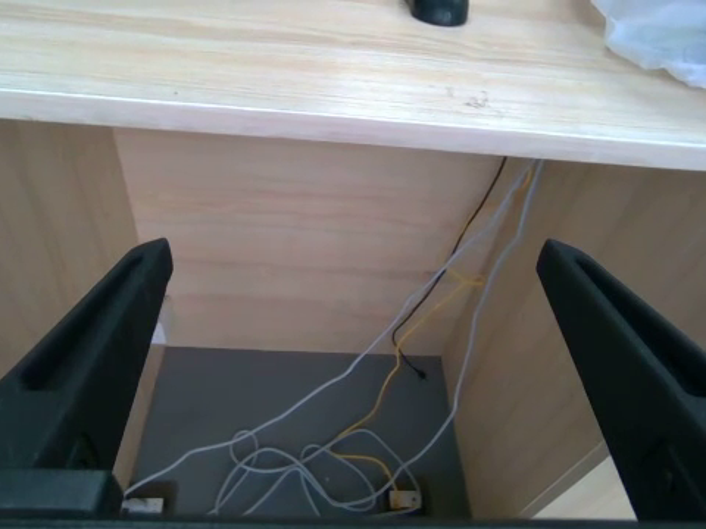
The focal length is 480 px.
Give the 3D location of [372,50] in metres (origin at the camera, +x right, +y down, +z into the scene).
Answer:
(0.014, -0.154, 0.356)

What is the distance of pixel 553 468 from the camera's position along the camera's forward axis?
2.537 ft

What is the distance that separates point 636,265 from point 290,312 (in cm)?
71.1

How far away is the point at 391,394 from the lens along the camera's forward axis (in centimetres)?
118.8

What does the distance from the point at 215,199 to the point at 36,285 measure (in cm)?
36.9

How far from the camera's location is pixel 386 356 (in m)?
1.251

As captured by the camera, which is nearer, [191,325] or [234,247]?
[234,247]

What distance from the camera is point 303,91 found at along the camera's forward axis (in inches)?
11.52

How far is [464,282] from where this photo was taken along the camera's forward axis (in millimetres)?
1088

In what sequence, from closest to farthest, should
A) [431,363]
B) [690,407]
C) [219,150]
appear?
[690,407] < [219,150] < [431,363]

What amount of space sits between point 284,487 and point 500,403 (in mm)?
483

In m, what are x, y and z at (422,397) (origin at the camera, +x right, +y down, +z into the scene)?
(0.170, 0.325, 1.193)

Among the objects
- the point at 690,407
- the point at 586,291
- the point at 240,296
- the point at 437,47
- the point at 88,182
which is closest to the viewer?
the point at 690,407

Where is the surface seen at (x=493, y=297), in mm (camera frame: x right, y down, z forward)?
(282, 68, 997)

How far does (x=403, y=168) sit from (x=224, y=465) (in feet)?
2.390

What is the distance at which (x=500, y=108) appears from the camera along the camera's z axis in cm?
31.2

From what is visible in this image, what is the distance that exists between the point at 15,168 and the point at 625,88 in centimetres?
57.6

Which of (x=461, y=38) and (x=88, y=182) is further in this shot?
(x=88, y=182)

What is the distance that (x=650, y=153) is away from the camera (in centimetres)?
30.7

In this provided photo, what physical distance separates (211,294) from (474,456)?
0.667 metres

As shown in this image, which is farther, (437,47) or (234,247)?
(234,247)

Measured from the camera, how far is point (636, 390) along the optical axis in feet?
0.310

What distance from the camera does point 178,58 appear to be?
0.308 meters
